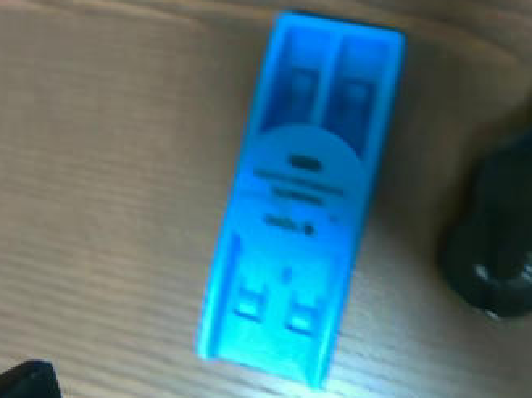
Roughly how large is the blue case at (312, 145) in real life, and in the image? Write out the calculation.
True size ≈ 14.1 cm
Edges: (258, 368), (343, 23)
Size in the image = sqrt((343 - 258)^2 + (368 - 23)^2) = 355 px
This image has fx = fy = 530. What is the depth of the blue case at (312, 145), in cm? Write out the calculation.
Distance from the camera = focal length * true size / size in the image = 530 * 14.1 / 355 = 21.1 cm
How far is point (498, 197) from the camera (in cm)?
19.5
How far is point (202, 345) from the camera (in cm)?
20.7
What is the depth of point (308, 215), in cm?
19.7
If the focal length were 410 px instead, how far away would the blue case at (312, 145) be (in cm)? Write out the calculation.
Distance from the camera = focal length * true size / size in the image = 410 * 14.1 / 355 = 16.3 cm
